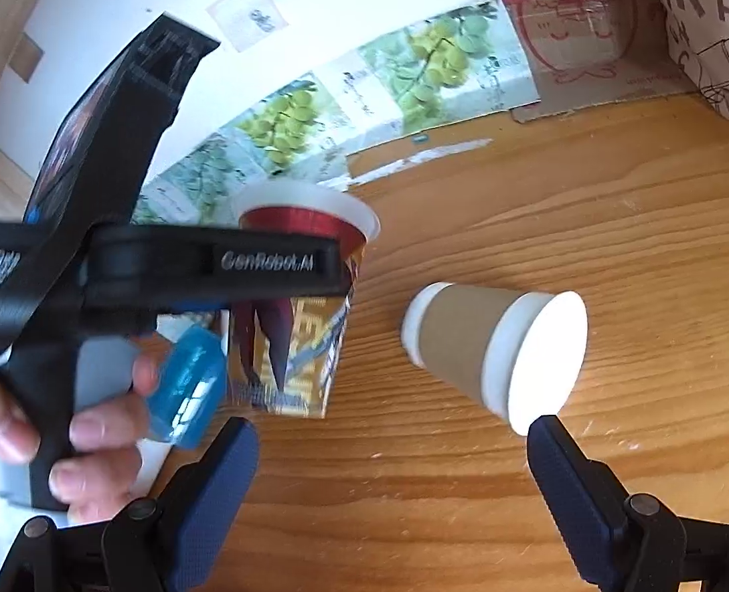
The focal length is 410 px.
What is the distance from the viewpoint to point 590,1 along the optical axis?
0.277 meters

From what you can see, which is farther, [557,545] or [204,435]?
[204,435]

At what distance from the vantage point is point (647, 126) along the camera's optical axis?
0.857 ft

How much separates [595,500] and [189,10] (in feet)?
1.665

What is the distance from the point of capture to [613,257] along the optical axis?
228mm

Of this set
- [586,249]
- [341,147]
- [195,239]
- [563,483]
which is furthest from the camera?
[341,147]

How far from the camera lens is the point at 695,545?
1.96 inches

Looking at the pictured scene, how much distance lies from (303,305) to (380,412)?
114 millimetres

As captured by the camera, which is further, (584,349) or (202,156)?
(202,156)

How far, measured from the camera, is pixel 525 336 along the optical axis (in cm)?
16.3

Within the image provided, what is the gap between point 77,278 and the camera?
0.089m

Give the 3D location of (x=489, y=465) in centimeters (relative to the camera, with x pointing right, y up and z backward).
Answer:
(6.7, -9.3, -20.6)

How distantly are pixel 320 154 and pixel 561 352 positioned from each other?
408 mm

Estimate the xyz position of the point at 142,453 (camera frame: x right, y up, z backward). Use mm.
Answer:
(-209, -143, -325)

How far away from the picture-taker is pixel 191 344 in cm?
33.2

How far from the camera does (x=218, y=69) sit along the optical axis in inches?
16.10

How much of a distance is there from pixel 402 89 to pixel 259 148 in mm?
204

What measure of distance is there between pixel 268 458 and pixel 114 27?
19.86 inches

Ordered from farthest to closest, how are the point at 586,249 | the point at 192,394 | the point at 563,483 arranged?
1. the point at 192,394
2. the point at 586,249
3. the point at 563,483

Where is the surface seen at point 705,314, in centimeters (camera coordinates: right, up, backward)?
(19.3, -0.9, -17.6)

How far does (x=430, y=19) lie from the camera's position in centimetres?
33.4

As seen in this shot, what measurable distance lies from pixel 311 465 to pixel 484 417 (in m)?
0.125

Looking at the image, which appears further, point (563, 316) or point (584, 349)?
point (584, 349)
